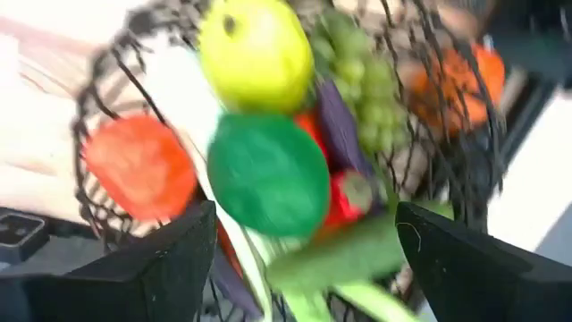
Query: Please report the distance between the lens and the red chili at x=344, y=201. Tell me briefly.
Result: The red chili at x=344, y=201 sits about 7.5 inches away.
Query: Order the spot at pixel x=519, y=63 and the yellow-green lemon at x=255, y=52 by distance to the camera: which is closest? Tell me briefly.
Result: The yellow-green lemon at x=255, y=52 is closest.
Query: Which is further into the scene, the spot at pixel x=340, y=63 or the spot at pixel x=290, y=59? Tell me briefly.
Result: The spot at pixel x=340, y=63, I'd say.
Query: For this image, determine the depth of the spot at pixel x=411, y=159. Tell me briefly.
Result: The spot at pixel x=411, y=159 sits about 12.7 inches away.
